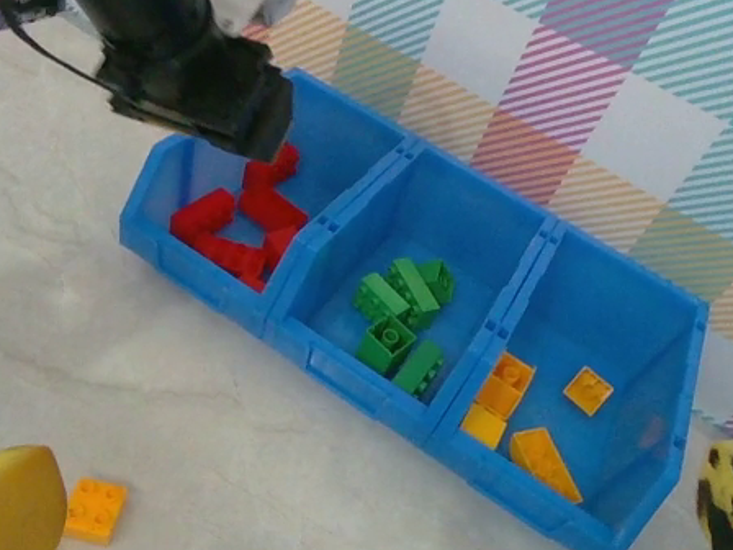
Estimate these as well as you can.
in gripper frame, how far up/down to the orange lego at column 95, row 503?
Down by 25.8 cm
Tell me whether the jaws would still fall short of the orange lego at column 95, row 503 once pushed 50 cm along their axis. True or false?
False
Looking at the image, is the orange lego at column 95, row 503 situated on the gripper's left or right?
left
